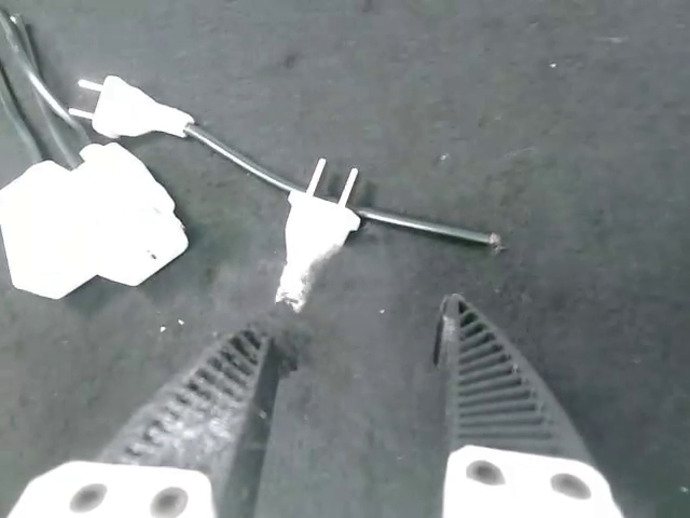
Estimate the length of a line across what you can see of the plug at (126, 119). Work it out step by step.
Real size ≈ 2.2 cm
Edge pixels: (117, 137), (141, 91)
Apparent size = sqrt((141 - 117)^2 + (137 - 91)^2) = 52 px
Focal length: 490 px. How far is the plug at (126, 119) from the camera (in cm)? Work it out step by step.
Distance = focal length * real size / apparent size = 490 * 2.2 / 52 = 20.7 cm
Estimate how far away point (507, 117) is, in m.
0.17
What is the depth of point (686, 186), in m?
0.15
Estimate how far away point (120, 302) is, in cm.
19.3
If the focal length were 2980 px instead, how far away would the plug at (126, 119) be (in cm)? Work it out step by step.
Distance = focal length * real size / apparent size = 2980 * 2.2 / 52 = 126.1 cm
